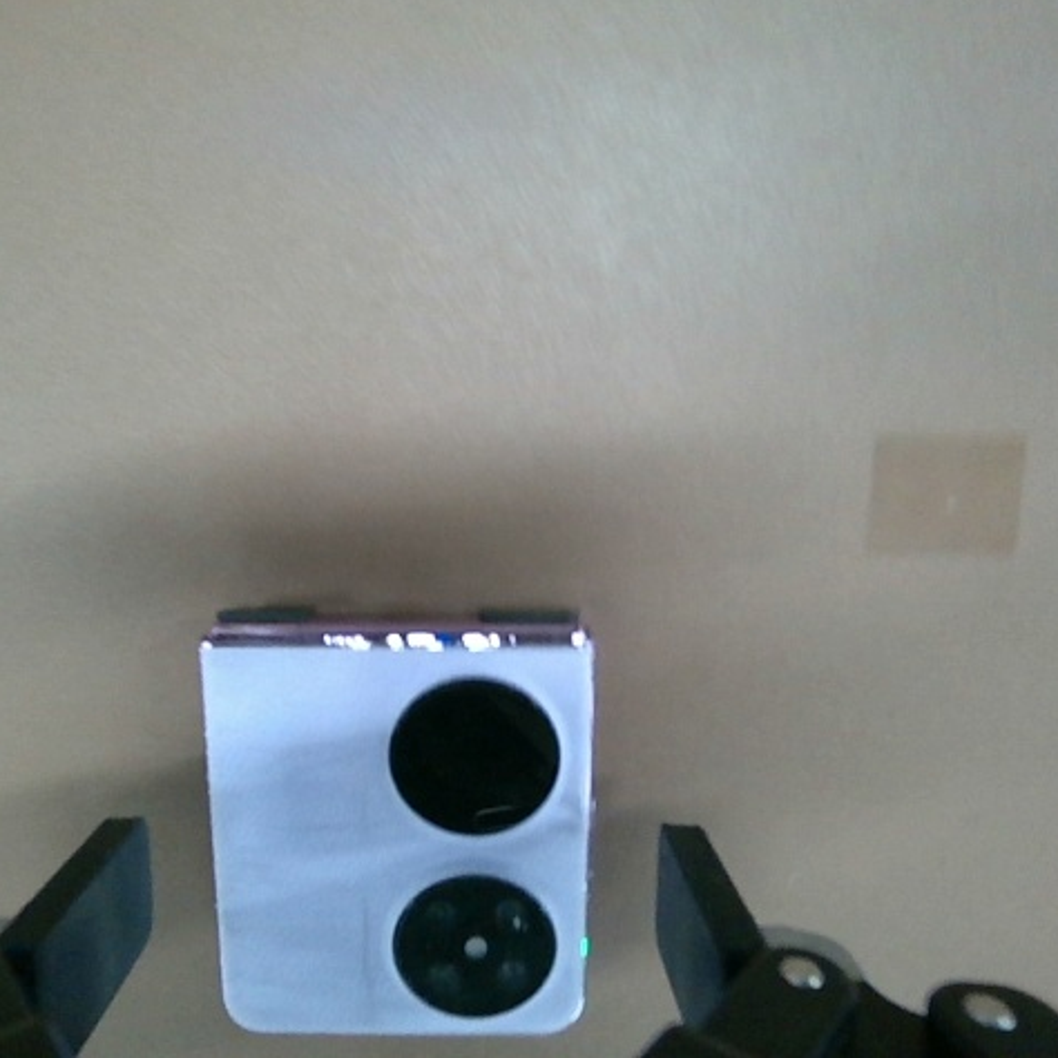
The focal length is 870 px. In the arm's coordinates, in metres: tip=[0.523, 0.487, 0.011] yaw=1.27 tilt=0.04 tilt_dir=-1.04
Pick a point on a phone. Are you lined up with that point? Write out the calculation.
Phone: at (306, 835)
Going straight down, the gripper lands at: (410, 840)
Gap right in the picture ≈ -0.016 m
Gap up in the picture ≈ 0.012 m
Picture right, in the arm's axes = (cos(yaw), sin(yaw)) = (cos(1.27), sin(1.27)) = (0.296, 0.955)
Picture up, in the arm's axes = (-sin(yaw), cos(yaw)) = (-0.955, 0.296)
Move = gap right * picture right + gap up * picture up = -0.016 * (0.296, 0.955) + 0.012 * (-0.955, 0.296) = (-0.016, -0.012) m
Target = tip + move = (0.523, 0.487) + (-0.016, -0.012) = (0.507, 0.475) m
Length of the move = sqrt((-0.016)^2 + (-0.012)^2) = 0.02000 m
Lined up (within 0.02 m)? 0.02000 >= 0.02, so no
